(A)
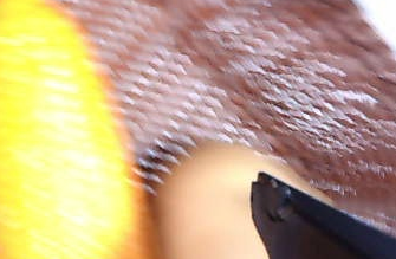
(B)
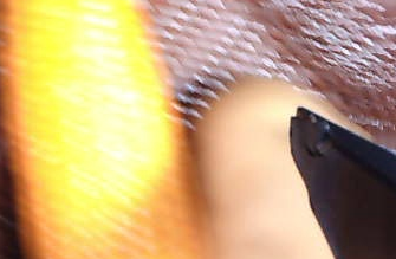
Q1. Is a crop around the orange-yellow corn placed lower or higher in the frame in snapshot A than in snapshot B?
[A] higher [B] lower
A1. B

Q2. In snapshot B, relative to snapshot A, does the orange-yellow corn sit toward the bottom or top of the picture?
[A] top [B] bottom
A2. A

